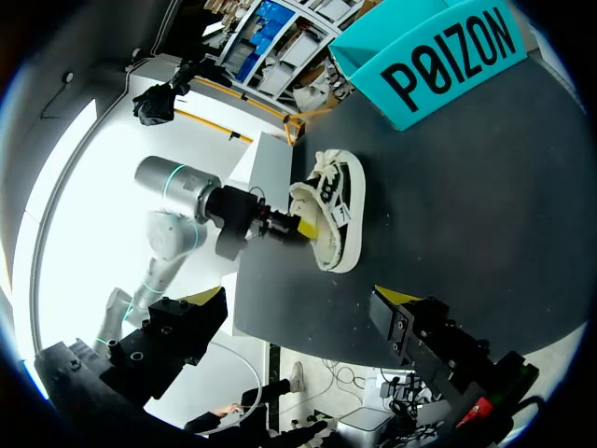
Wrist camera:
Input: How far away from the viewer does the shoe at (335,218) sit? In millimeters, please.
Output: 331
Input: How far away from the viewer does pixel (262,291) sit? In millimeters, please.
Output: 594
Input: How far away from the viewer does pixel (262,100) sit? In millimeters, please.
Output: 2097
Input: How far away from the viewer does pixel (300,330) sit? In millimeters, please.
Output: 397
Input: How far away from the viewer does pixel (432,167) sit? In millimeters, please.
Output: 254
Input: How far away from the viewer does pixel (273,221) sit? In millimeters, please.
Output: 331
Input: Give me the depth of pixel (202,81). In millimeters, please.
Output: 1501
